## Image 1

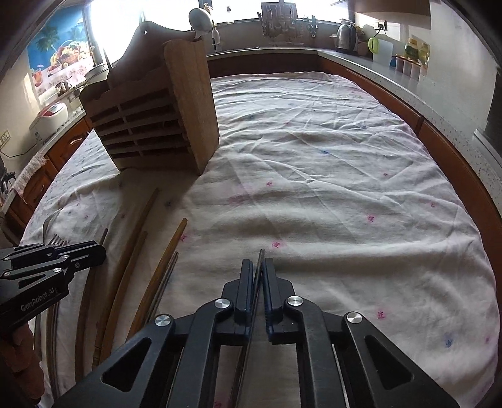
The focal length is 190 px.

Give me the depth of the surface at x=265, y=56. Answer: About 82.6 centimetres.
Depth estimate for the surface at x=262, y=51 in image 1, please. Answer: About 80.6 centimetres.
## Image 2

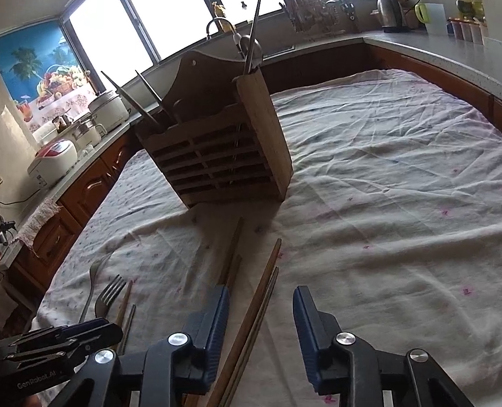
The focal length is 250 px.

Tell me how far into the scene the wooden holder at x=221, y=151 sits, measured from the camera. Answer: About 25.5 centimetres.
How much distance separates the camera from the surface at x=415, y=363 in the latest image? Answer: About 5.5 centimetres.
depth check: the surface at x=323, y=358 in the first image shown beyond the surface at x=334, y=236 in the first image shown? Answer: No.
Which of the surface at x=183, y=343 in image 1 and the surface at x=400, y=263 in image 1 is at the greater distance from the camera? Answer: The surface at x=400, y=263 in image 1.
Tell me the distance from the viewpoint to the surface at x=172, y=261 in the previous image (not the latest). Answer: About 13.5 centimetres.
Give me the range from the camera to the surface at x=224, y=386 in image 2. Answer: About 13.9 centimetres.
